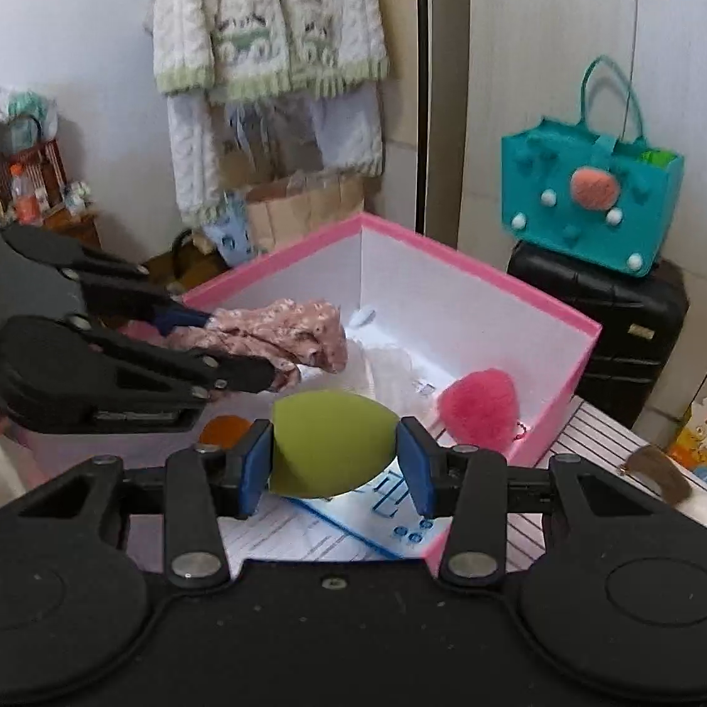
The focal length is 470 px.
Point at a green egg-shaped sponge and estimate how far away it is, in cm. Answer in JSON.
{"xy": [333, 441], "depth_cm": 13.7}
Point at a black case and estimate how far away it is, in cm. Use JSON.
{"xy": [640, 314], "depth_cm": 67.8}
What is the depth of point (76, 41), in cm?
108.8
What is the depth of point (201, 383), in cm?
19.3
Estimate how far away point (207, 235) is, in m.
1.415
